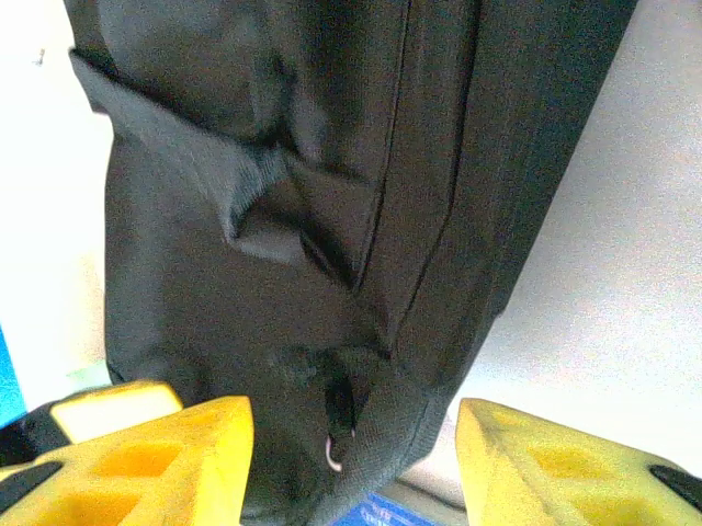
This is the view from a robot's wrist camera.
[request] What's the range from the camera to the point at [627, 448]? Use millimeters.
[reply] around 69 mm
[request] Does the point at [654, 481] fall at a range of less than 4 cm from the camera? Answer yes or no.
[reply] no
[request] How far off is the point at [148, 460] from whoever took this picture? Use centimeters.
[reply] around 7.3 cm
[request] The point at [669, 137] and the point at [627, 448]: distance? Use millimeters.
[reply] around 80 mm
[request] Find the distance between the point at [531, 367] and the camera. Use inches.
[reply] around 5.9 in
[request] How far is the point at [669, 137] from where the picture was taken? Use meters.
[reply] around 0.107 m
